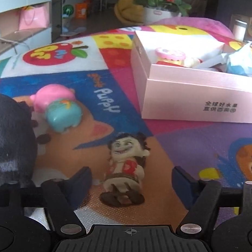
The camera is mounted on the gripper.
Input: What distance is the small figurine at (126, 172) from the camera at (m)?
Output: Approximately 0.14 m.
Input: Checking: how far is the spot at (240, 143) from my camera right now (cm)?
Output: Approximately 22 cm.
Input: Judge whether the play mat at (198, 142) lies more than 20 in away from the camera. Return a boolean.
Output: False
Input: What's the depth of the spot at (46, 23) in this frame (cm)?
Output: Approximately 196 cm.
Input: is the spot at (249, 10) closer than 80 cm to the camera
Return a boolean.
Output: False
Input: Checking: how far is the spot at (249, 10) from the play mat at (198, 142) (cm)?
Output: Approximately 246 cm.
